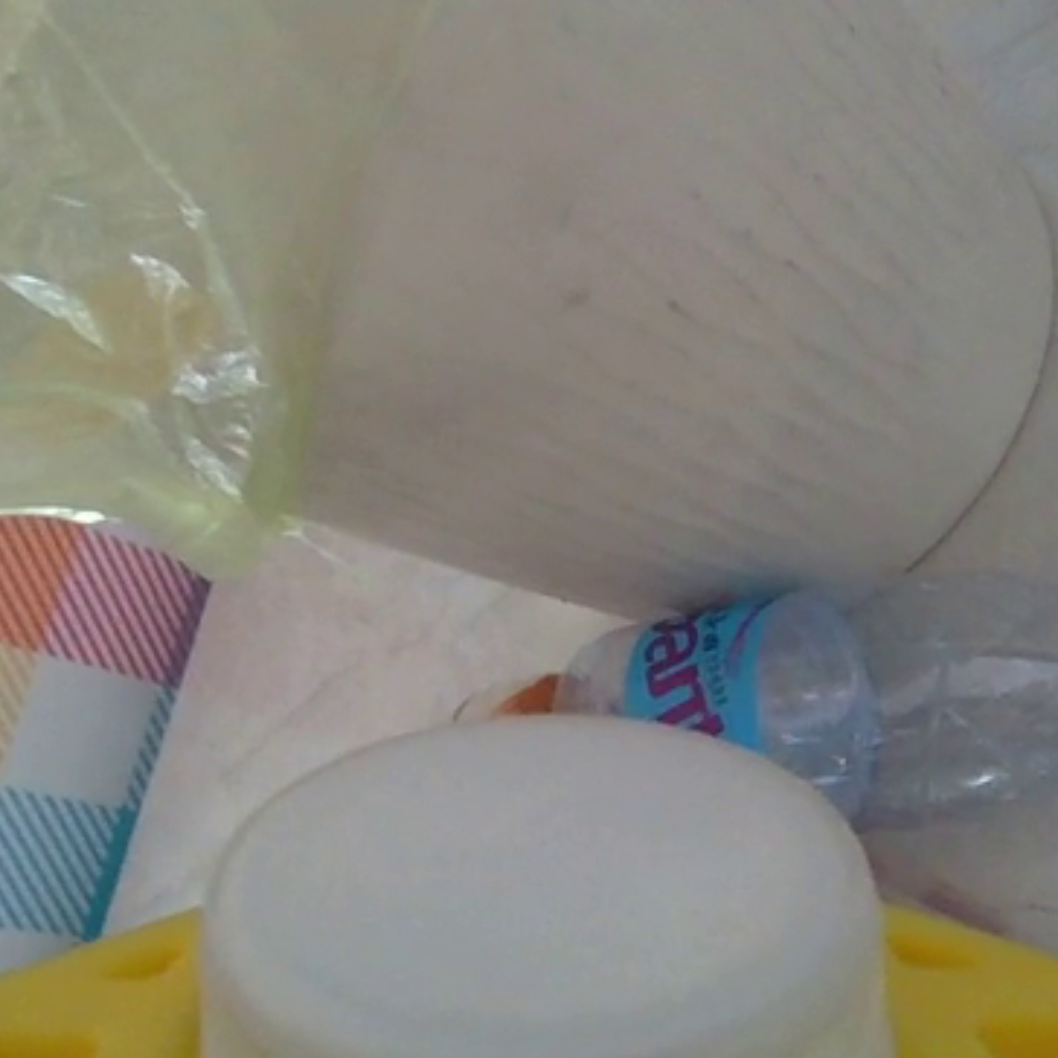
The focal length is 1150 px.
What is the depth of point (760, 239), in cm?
26.4
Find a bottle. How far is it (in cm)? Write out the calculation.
Location: (949, 696)
Edges: (898, 587), (922, 821)
Size in the image = √((922 - 898)² + (821 - 587)²) = 235 px
True size ≈ 6.7 cm
Distance from the camera = focal length × true size / size in the image = 1150 × 6.7 / 235 = 32.8 cm
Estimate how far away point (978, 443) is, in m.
0.35
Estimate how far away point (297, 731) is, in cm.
61.8
